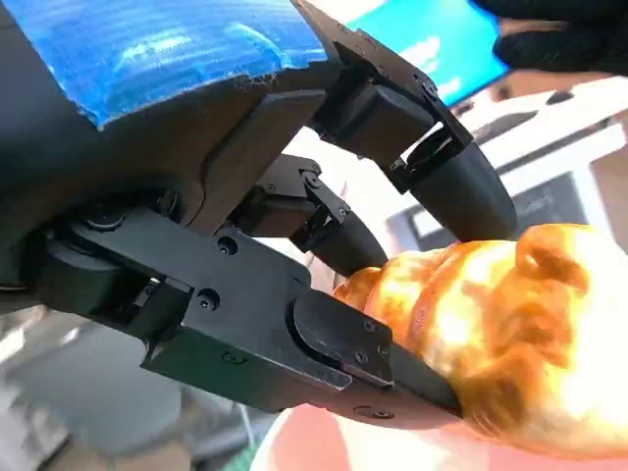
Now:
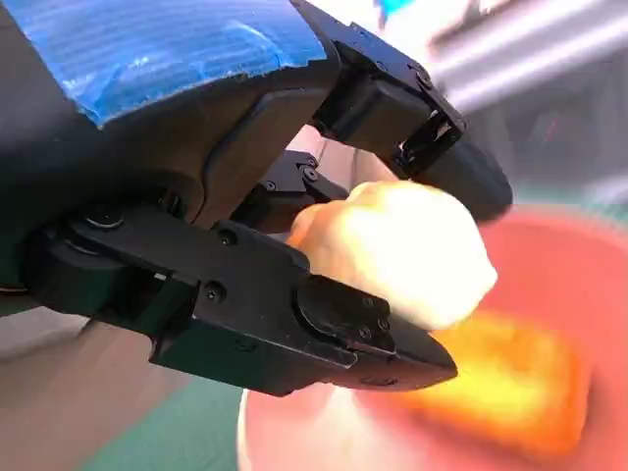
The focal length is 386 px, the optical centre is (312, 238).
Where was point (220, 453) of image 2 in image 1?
out of view
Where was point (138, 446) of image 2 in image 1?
out of view
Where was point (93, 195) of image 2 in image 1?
on the gripper
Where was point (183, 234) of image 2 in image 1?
on the gripper
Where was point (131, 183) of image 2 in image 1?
on the gripper
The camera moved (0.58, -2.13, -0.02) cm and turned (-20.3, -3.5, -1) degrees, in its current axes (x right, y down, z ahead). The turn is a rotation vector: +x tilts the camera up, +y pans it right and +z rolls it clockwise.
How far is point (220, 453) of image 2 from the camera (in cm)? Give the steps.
Match in image 1: out of view, so can't triangulate
Estimated depth ≈ 29.7 cm
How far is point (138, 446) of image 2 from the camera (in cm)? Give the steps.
Match in image 1: out of view, so can't triangulate
Estimated depth ≈ 35.0 cm
